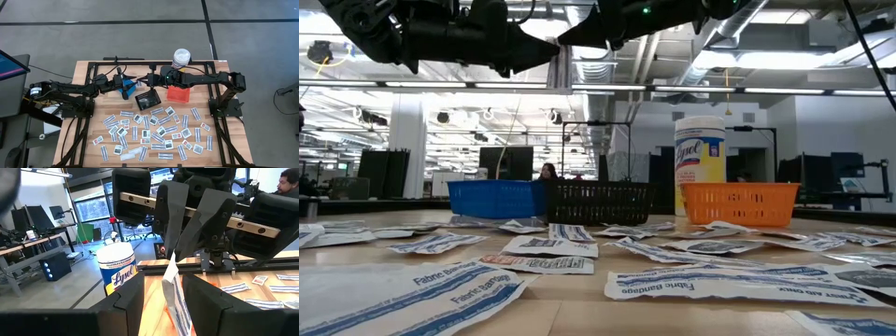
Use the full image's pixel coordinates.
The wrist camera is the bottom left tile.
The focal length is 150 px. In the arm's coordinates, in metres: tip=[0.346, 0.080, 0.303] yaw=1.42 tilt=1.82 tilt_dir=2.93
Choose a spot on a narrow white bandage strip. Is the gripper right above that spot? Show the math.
Narrow white bandage strip: at (176, 301)
Spot straight below the gripper: (169, 303)
Offset right in the picture ≈ 0.004 m
Offset up in the picture ≈ -0.001 m
Picture right, in the arm's axes = (cos(yaw), sin(yaw)) = (cos(1.42), sin(1.42)) = (0.150, 0.989)
Picture up, in the arm's axes = (-sin(yaw), cos(yaw)) = (-0.989, 0.150)
Move = offset right × picture right + offset up × picture up = 0.004 × (0.150, 0.989) + (-0.001) × (-0.989, 0.150) = (0.002, 0.004) m
New position = tip + move = (0.346, 0.080) + (0.002, 0.004) = (0.348, 0.084) m
Distance to move = √(0.002² + 0.004²) = 0.004 m
Lined up (within 0.02 m)? 0.004 < 0.02, so yes
